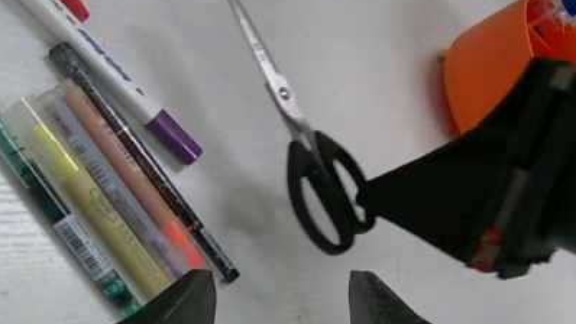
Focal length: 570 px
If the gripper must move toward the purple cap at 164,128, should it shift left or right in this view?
left
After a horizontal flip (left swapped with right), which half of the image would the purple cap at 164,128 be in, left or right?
right
